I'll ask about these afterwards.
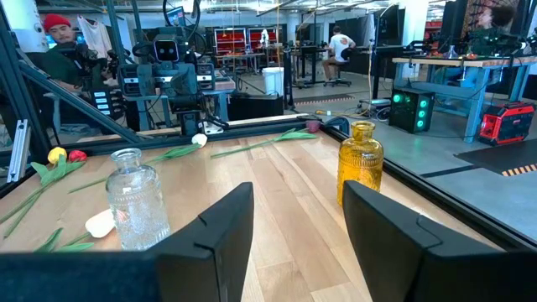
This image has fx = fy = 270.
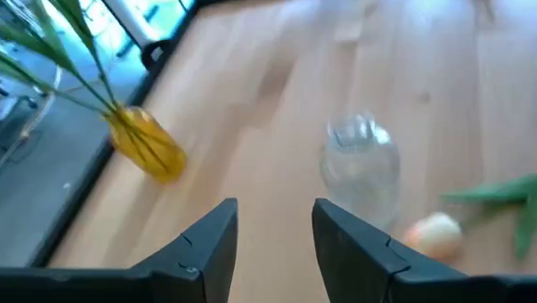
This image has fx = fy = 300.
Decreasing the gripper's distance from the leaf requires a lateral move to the right.
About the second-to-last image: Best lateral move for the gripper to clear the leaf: right.
